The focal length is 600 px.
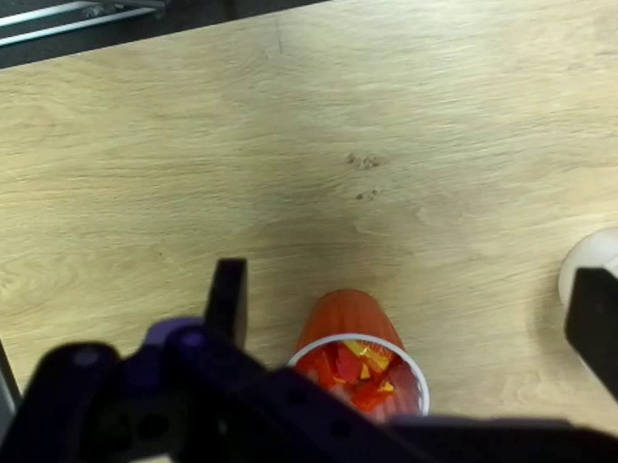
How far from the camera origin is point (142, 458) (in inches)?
4.54

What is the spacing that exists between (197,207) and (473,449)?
16.12 inches

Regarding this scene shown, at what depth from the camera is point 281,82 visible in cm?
45.1

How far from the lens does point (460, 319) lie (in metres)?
0.505

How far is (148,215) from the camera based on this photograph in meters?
0.485

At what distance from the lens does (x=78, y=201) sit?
1.583 feet

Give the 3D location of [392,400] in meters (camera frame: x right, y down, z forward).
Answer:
(0.061, 0.125, 0.451)

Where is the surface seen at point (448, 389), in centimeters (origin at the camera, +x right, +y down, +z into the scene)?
(11.9, 13.6, 52.5)

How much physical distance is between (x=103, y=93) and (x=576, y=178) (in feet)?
1.200

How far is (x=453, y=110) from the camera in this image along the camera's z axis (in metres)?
0.454

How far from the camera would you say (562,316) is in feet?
1.648

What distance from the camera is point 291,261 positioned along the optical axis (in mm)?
494

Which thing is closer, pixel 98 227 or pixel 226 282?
pixel 226 282

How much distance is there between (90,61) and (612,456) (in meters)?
0.444

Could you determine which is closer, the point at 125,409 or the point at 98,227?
the point at 125,409

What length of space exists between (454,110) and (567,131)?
0.279 ft

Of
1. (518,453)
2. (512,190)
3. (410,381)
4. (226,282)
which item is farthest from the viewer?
(512,190)
